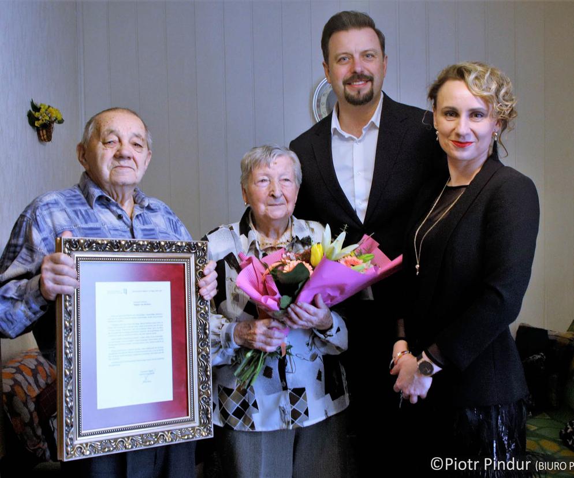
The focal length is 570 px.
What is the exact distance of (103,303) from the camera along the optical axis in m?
1.50

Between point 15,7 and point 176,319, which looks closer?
point 176,319

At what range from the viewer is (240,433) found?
1955 millimetres

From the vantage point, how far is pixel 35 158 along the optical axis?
3246mm

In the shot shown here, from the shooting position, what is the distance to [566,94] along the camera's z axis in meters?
4.61

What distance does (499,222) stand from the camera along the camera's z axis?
65.4 inches

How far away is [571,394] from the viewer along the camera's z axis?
327 cm

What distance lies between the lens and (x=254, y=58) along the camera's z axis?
441 centimetres

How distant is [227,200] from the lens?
175 inches

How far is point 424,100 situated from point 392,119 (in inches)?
88.7

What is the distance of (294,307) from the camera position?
70.7 inches

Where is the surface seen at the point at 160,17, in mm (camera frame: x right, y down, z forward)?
(-966, -1688, 4332)

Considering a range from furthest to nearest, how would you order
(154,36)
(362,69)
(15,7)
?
(154,36) > (15,7) > (362,69)

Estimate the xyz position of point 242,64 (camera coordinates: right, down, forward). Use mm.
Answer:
(-342, -1352, 4398)

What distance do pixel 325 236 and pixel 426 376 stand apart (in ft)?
1.73

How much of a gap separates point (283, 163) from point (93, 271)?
90 centimetres

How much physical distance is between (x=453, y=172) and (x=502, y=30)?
10.7 feet

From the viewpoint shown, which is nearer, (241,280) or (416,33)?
(241,280)

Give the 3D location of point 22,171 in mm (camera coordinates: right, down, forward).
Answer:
(-1396, -358, 2996)

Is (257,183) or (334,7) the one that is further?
(334,7)

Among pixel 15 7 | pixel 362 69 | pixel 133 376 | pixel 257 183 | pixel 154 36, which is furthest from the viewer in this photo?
pixel 154 36

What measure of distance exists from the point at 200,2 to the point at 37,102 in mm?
1626

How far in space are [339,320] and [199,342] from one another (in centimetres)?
58
